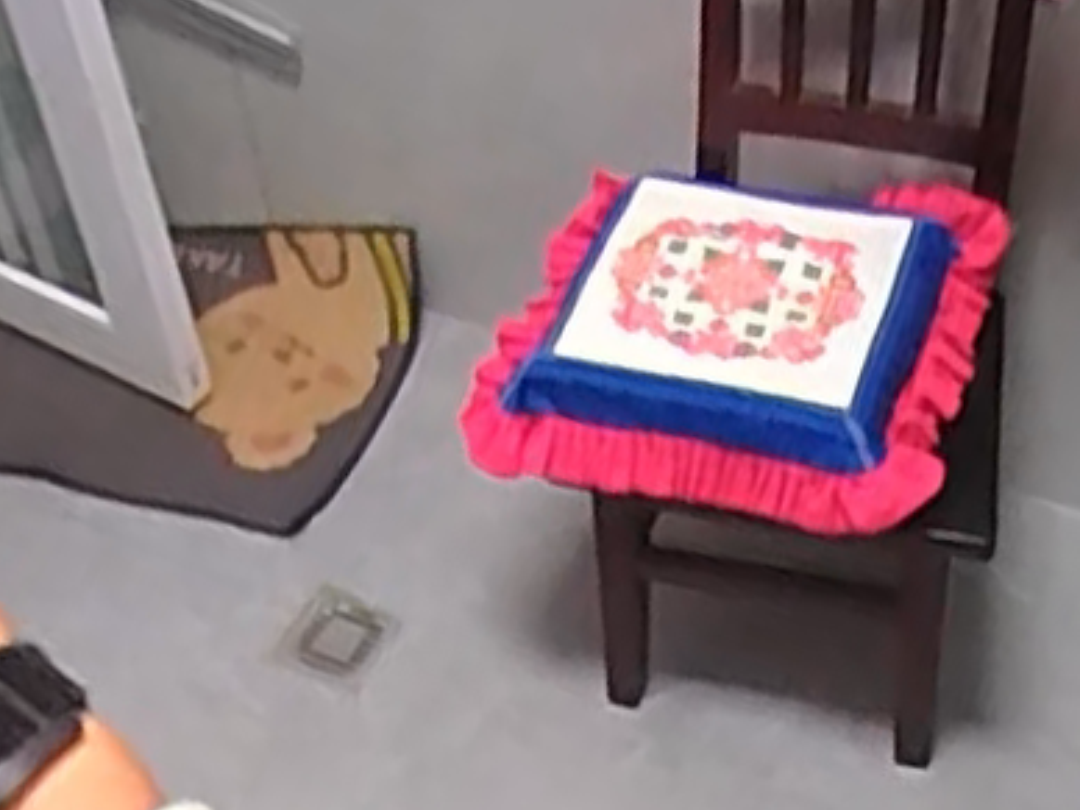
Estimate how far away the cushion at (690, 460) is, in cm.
131.1
